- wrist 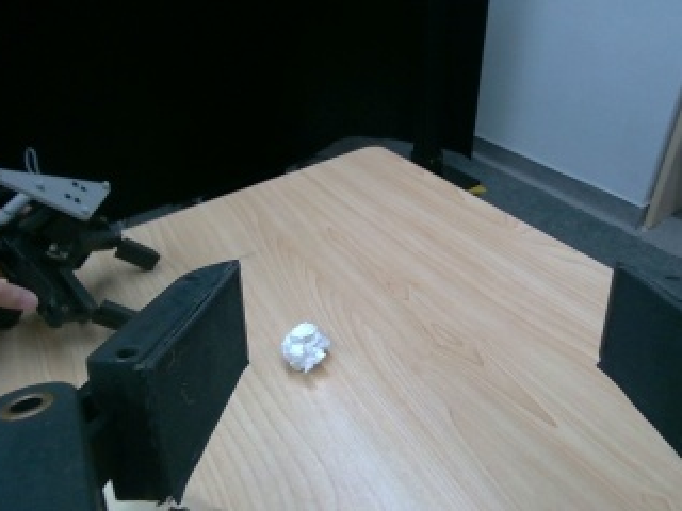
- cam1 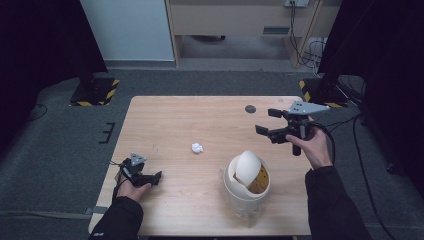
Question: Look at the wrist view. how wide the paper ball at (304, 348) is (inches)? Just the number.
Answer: 1.3

